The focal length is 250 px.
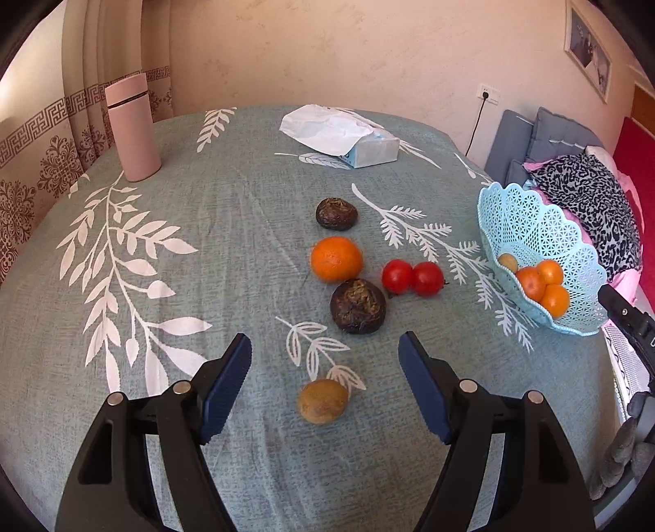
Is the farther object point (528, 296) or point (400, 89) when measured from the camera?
point (400, 89)

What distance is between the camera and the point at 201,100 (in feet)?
2.547

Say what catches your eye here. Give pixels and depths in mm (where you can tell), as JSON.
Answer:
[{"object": "small brownish fruit", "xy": [508, 261]}, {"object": "light-blue lattice basket", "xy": [528, 229], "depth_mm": 259}, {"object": "pink tumbler", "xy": [134, 126], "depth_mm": 226}, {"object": "dark wrinkled fruit", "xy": [357, 306], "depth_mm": 167}, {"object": "brownish kiwi-like fruit", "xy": [323, 401], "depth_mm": 122}, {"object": "tissue box", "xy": [348, 135], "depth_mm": 295}]

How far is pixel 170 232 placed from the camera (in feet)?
0.715

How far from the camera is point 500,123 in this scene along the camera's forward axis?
1.036m

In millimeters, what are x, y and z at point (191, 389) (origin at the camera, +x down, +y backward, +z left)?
(40, -69, 44)

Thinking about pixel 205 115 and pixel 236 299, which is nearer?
pixel 236 299

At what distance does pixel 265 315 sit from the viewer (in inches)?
6.96

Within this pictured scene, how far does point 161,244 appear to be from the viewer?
0.207 metres

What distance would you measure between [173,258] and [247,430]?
0.159 metres

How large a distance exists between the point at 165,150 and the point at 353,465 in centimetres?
49.0

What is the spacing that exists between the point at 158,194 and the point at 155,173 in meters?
0.085

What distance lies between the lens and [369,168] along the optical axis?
12.92 inches

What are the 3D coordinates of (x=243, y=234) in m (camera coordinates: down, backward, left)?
(-0.033, -0.227, 0.076)

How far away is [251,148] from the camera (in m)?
0.344

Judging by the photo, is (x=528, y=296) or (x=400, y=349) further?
(x=528, y=296)

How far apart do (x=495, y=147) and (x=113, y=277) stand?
1732 mm

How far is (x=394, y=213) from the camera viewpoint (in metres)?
0.268
